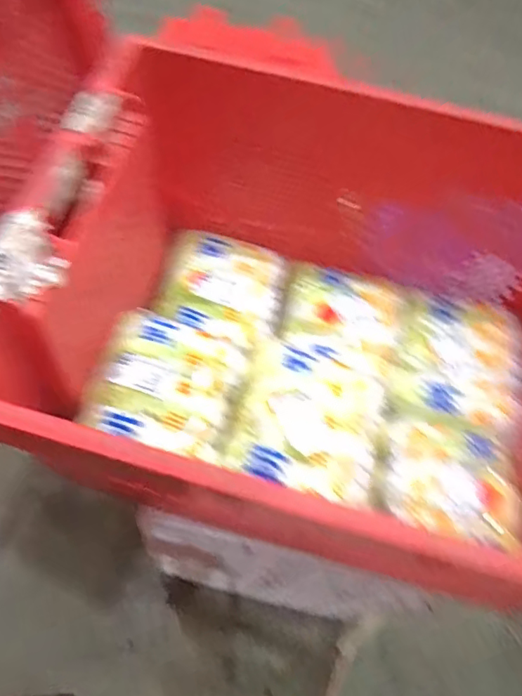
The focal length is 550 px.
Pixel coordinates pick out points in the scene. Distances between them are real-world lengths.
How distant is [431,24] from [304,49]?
32.18 inches

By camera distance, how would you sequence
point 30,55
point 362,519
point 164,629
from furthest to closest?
point 164,629 → point 30,55 → point 362,519

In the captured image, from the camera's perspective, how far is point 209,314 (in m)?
0.702

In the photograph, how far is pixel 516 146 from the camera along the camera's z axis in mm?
573

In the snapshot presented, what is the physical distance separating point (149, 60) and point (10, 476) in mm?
994

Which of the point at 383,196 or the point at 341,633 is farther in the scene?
the point at 341,633

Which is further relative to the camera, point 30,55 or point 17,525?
point 17,525

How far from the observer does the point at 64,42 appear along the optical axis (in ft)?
2.294

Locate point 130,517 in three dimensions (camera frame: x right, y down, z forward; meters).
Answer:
(-0.284, 0.366, 1.182)

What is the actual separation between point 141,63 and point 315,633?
1089 millimetres

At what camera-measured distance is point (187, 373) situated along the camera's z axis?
56.1cm

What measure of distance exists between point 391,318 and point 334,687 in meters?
0.801

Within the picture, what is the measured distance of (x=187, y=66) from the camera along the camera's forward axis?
519mm

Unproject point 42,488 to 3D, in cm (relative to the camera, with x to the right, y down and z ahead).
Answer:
(-48.2, 30.9, 119.0)

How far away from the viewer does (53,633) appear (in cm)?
100.8

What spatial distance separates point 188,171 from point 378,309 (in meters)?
0.295

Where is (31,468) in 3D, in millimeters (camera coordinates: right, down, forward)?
(-509, 268, 1196)

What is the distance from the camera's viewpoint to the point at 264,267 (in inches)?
28.15

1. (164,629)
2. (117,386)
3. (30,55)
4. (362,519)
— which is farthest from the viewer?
(164,629)

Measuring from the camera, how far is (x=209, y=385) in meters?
0.566

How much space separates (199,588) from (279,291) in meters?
0.706

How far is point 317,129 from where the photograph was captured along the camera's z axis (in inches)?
24.51

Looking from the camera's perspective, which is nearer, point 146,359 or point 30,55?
point 146,359
